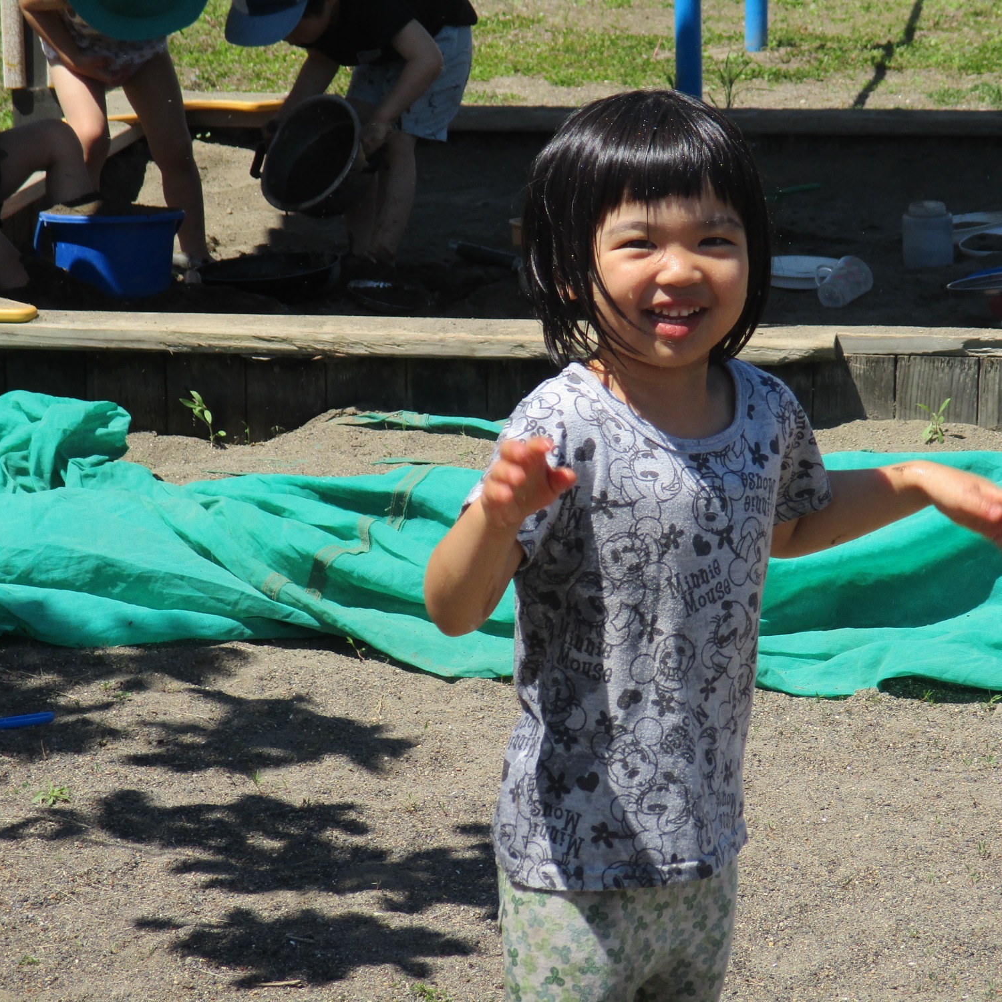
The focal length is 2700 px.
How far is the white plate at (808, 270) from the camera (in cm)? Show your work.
Edge pixels: (771, 264), (837, 264)
Physical size ≈ 29.7 cm
Size in pixels = 837 − 771 = 66 px
Distance from the camera = focal length × physical size / size in pixels = 2700 × 29.7 / 66 = 1215.0 cm
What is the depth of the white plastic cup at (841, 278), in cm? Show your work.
Edge pixels: (817, 280), (873, 280)
Physical size ≈ 24.3 cm
Size in pixels = 873 − 817 = 56 px
Distance from the camera = focal length × physical size / size in pixels = 2700 × 24.3 / 56 = 1171.6 cm
